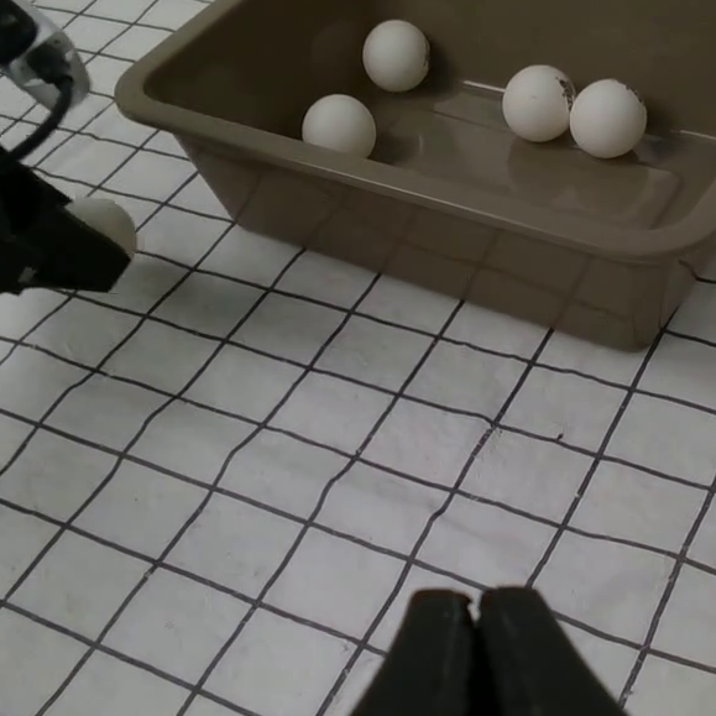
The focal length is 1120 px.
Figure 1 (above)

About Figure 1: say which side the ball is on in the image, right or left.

Right.

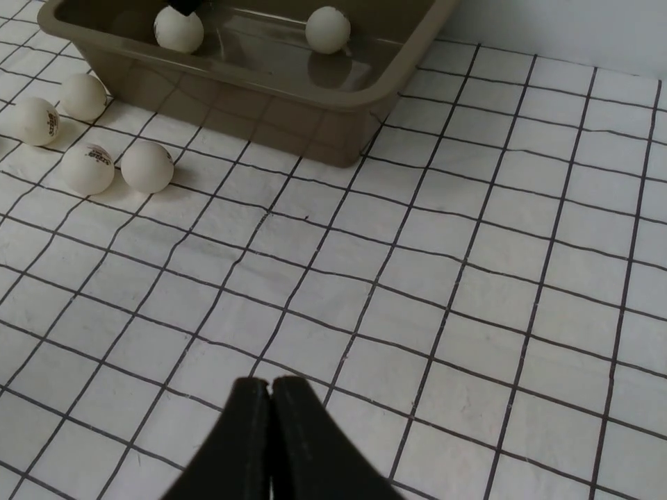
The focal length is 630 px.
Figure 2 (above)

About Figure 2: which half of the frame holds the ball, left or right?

Left.

